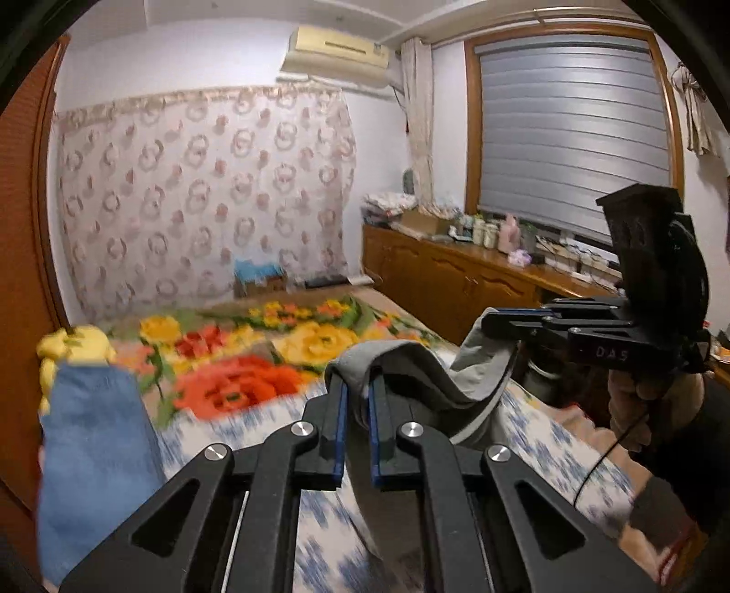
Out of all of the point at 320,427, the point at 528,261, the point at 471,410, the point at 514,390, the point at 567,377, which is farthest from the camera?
the point at 528,261

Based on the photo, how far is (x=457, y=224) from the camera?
1.81 metres

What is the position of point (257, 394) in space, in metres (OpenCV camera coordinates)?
(-0.285, 0.248, 0.747)

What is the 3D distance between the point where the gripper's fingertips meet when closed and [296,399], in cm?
28.4

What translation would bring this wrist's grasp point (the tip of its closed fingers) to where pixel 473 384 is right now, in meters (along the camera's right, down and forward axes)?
(0.067, 0.009, 0.019)

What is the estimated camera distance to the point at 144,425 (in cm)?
21.6

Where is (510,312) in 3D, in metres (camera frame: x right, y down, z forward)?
(0.101, 0.003, 0.169)

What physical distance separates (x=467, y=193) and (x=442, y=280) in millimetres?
709

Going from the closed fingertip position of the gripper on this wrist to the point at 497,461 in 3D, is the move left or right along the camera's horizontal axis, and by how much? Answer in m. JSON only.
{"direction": "right", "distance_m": 0.038}

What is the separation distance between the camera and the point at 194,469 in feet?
0.19

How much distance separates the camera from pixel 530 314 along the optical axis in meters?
0.16

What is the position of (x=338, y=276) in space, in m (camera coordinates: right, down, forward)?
(-0.149, -0.246, 2.227)

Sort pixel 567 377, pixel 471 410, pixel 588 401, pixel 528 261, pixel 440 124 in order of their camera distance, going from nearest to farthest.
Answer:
pixel 471 410 < pixel 588 401 < pixel 567 377 < pixel 528 261 < pixel 440 124

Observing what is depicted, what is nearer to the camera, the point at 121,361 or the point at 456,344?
the point at 121,361

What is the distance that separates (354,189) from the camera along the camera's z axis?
6.892 feet

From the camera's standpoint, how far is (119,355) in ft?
2.57

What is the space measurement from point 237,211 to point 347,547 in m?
1.94

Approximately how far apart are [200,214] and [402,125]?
5.875 feet

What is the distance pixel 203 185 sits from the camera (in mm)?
1533

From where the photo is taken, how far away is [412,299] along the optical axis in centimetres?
193.4

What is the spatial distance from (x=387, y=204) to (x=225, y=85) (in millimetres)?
1492

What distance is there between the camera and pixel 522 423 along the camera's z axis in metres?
0.34

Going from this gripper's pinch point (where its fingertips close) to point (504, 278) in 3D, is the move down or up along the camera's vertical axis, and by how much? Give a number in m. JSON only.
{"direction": "up", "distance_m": 0.187}

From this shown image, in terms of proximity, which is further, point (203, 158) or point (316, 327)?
point (203, 158)

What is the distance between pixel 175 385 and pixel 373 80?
2.35 metres

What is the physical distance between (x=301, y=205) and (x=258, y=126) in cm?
68.1

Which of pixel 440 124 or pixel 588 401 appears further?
pixel 440 124
